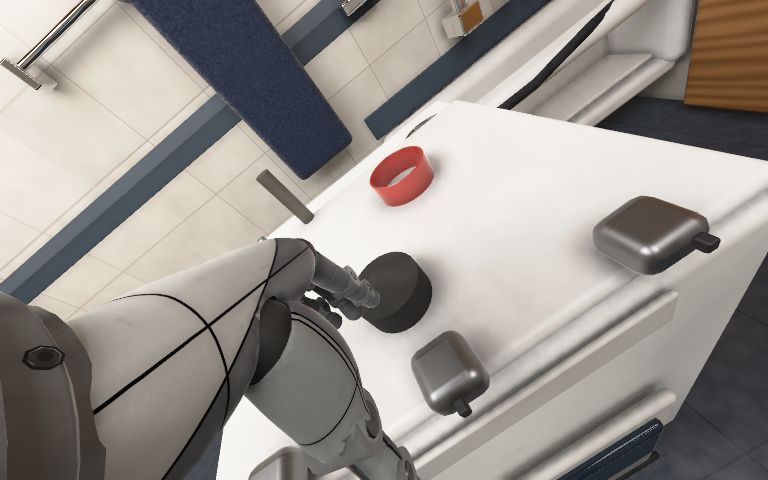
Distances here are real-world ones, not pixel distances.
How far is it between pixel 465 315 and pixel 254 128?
3.653 feet

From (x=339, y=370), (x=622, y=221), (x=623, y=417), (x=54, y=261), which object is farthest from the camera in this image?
(x=54, y=261)

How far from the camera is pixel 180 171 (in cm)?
114.9

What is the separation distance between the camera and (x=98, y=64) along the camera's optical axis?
917 mm

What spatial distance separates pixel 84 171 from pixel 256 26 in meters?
0.88

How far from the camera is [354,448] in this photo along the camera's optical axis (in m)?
0.09

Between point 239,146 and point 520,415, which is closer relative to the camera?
point 520,415

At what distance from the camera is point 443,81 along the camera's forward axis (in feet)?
4.22

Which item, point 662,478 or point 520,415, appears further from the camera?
point 662,478

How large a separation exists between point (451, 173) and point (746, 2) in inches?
54.31

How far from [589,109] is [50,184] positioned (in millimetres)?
2238

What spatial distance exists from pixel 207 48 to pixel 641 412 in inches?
54.22

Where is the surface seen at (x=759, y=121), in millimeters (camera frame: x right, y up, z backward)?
(1448, 457, -1039)

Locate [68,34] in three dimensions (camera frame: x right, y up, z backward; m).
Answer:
(-1.009, 0.657, -0.862)

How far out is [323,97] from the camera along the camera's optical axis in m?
1.08

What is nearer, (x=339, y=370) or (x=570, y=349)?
(x=339, y=370)

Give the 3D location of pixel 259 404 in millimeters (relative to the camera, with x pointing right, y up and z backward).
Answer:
(-36, -47, -78)

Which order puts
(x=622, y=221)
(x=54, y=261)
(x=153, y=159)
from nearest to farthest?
(x=622, y=221), (x=153, y=159), (x=54, y=261)

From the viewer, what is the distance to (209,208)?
126.7 centimetres

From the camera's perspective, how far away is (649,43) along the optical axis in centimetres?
115.2

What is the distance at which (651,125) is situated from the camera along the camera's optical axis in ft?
4.21

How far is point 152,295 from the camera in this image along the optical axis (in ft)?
0.20

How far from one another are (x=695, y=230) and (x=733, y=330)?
0.99 metres
